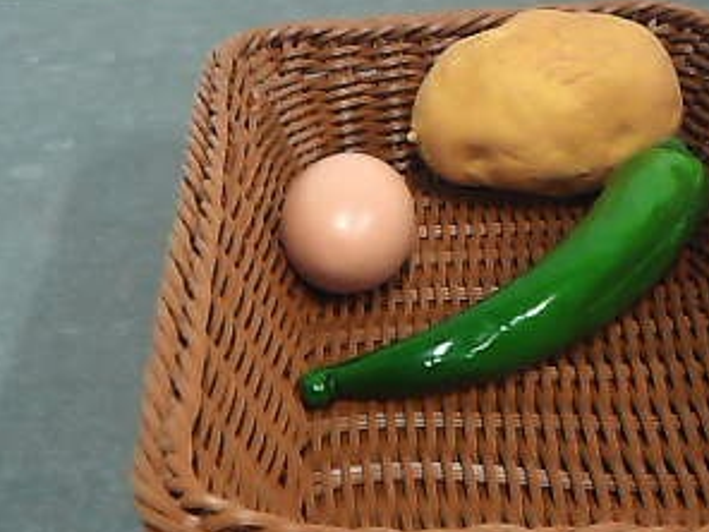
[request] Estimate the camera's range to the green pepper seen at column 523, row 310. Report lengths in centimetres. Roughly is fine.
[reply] 32 centimetres
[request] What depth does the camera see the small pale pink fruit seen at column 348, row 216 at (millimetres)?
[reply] 340 millimetres
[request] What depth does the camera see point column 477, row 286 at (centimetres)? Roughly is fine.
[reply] 37 centimetres
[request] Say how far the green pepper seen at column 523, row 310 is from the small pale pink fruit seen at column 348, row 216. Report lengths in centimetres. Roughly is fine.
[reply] 6 centimetres
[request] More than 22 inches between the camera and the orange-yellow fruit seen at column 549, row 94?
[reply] no
